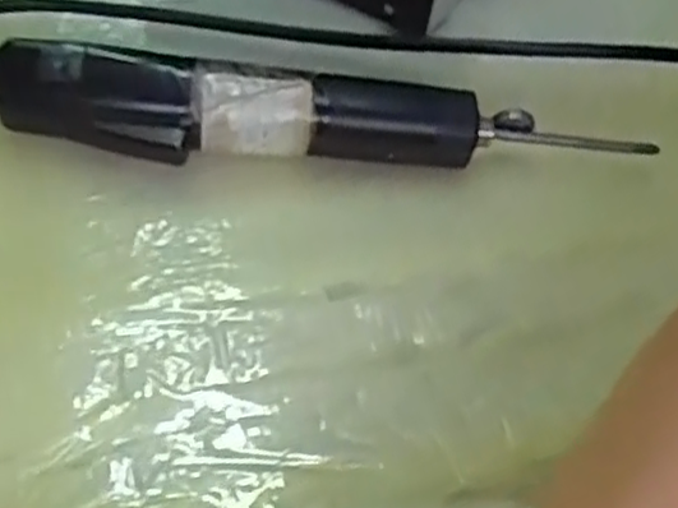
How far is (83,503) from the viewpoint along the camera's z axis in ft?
0.895

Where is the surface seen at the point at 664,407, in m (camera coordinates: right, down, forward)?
(0.097, 0.046, 0.256)

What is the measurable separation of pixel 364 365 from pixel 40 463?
0.378 ft

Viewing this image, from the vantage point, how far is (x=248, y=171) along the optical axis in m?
0.366

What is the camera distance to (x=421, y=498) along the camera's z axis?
28.7cm

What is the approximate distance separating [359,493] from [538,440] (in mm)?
67

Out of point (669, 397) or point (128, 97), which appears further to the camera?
point (128, 97)

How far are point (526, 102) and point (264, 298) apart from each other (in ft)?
0.494

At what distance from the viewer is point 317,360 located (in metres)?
0.318

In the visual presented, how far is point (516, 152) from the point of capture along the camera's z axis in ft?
1.233

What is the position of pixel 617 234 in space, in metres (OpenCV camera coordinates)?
(0.117, -0.008, 0.364)

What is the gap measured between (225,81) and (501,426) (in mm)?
170

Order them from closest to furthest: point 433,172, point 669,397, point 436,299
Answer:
1. point 669,397
2. point 436,299
3. point 433,172

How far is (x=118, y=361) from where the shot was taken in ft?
0.995

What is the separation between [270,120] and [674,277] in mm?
178

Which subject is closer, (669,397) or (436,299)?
(669,397)

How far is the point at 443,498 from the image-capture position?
0.288 meters

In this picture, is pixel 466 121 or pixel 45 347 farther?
pixel 466 121

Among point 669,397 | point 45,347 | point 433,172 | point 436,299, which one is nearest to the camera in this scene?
point 669,397

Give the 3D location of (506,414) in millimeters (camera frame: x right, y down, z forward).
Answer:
(60, 58, 311)

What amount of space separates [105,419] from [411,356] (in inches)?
4.39

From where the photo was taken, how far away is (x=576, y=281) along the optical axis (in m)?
0.350

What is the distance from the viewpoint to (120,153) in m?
0.353
